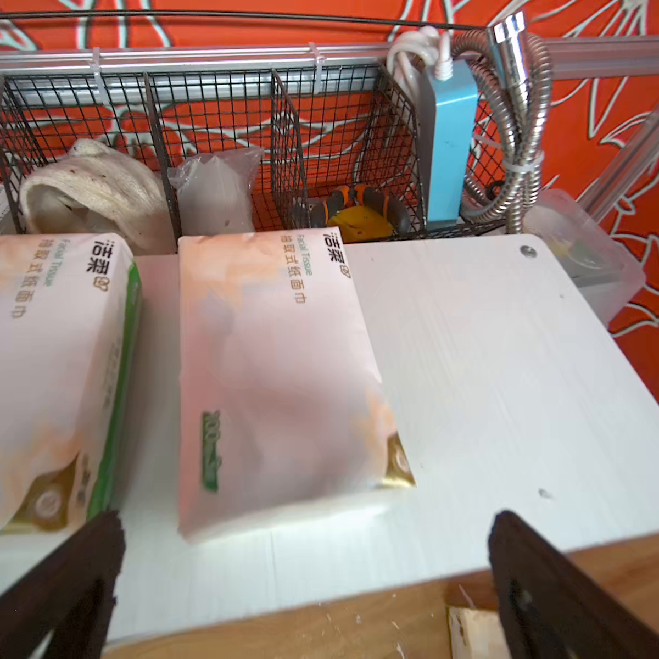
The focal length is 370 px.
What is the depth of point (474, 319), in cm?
24.6
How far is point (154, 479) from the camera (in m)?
0.18
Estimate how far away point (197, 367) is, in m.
0.15
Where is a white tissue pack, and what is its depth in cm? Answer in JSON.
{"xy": [292, 451], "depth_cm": 13.2}
